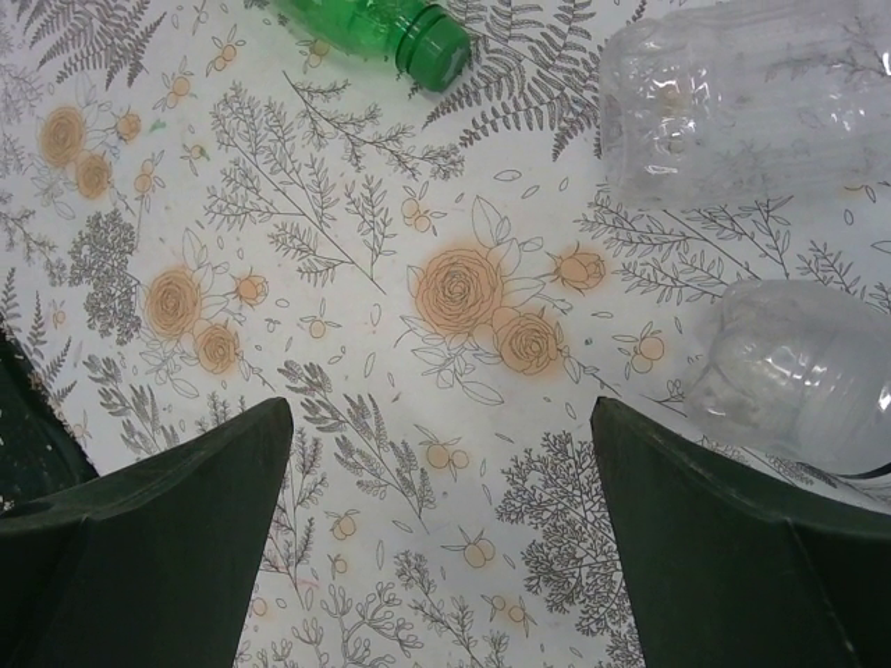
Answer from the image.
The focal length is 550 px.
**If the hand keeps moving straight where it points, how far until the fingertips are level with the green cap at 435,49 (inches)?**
6.5 in

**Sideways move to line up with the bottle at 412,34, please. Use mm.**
14 mm left

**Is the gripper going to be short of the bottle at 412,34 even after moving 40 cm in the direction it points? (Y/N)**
N

